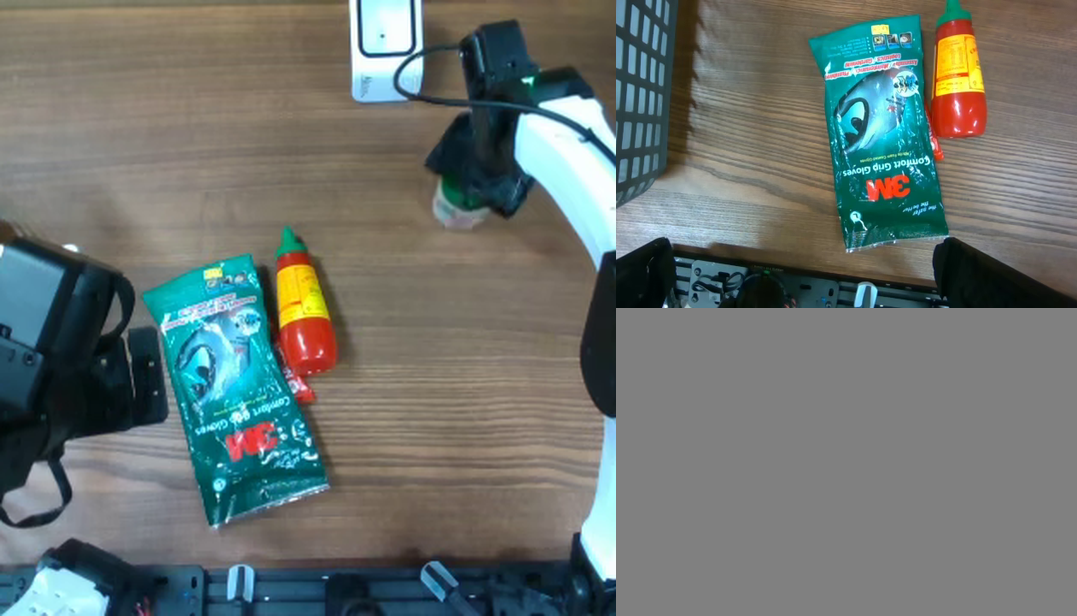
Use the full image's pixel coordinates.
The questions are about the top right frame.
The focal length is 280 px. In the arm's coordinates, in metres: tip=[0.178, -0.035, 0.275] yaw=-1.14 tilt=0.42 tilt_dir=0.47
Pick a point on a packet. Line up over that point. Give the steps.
Packet: at (889, 146)
Going straight down, the gripper lands at: (812, 170)
Gap right in the picture: about 0.100 m
Gap up in the picture: about 0.036 m
Picture right, in the arm's axes = (cos(yaw), sin(yaw)) = (cos(-1.14), sin(-1.14)) = (0.418, -0.909)
Picture up, in the arm's axes = (-sin(yaw), cos(yaw)) = (0.909, 0.418)
Move = gap right * picture right + gap up * picture up = 0.100 * (0.418, -0.909) + 0.036 * (0.909, 0.418) = (0.075, -0.076) m
Target = tip + move = (0.178, -0.035) + (0.075, -0.076) = (0.253, -0.111) m
Length of the move = sqrt(0.075^2 + (-0.076)^2) = 0.107 m
Lined up already (within 0.02 m)? 0.107 >= 0.02, so no
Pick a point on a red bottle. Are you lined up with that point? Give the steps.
Red bottle: at (957, 78)
Going straight down, the gripper lands at: (812, 170)
Gap right in the picture: about 0.170 m
Gap up in the picture: about 0.116 m
Picture right, in the arm's axes = (cos(yaw), sin(yaw)) = (cos(-1.14), sin(-1.14)) = (0.418, -0.909)
Picture up, in the arm's axes = (-sin(yaw), cos(yaw)) = (0.909, 0.418)
Move = gap right * picture right + gap up * picture up = 0.170 * (0.418, -0.909) + 0.116 * (0.909, 0.418) = (0.177, -0.106) m
Target = tip + move = (0.178, -0.035) + (0.177, -0.106) = (0.355, -0.141) m
Length of the move = sqrt(0.177^2 + (-0.106)^2) = 0.206 m
Lined up (within 0.02 m)? 0.206 >= 0.02, so no
